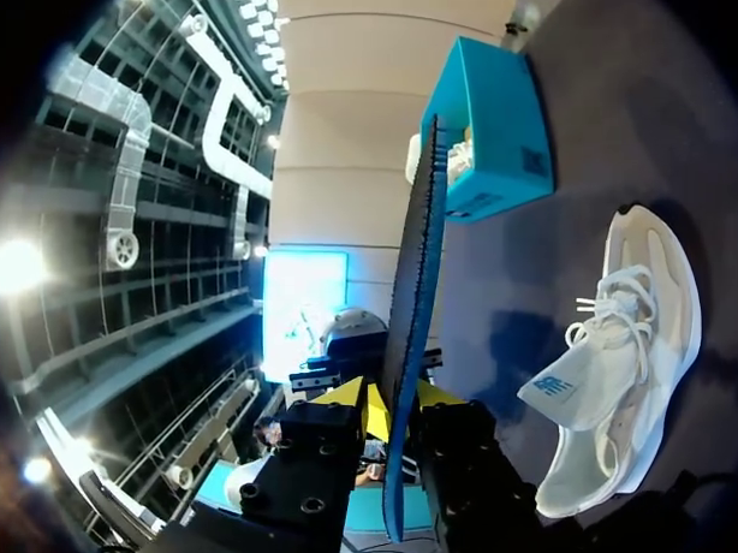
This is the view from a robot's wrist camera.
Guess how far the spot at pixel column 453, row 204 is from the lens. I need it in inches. 18.4 in
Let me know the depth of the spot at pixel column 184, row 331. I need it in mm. 4522 mm
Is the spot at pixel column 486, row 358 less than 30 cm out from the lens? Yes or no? no
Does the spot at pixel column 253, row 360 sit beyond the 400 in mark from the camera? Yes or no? no
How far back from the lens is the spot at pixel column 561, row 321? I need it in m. 0.273 m
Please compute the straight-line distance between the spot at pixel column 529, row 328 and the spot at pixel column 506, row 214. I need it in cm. 22.9 cm
